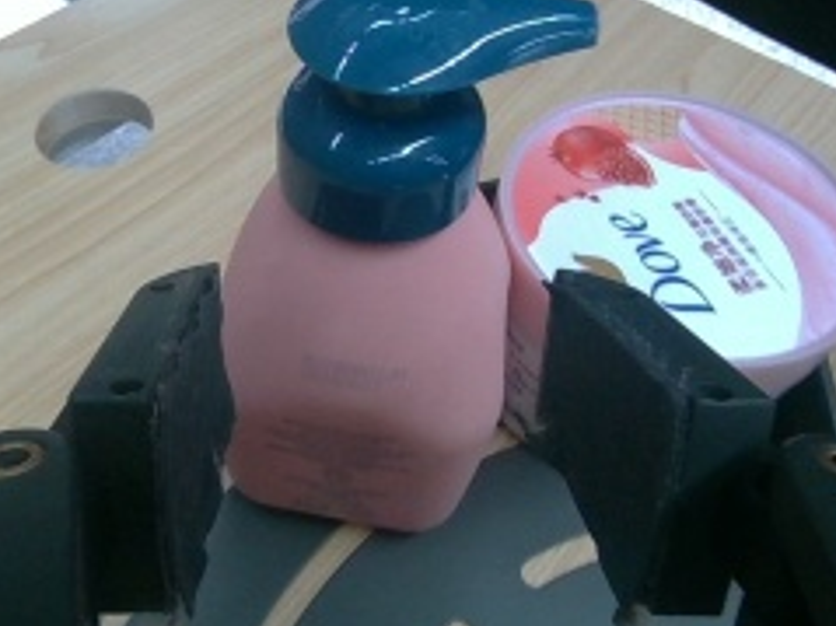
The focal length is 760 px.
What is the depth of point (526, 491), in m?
0.228
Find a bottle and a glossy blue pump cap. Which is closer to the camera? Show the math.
Bottle: at (369, 264), depth ~ 14.3 cm
Glossy blue pump cap: at (404, 33), depth ~ 12.1 cm
Depths: 12.1 < 14.3
Answer: glossy blue pump cap
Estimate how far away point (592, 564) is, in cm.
21.5
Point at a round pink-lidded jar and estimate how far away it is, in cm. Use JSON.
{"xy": [662, 197], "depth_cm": 20.2}
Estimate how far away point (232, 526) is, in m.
0.222
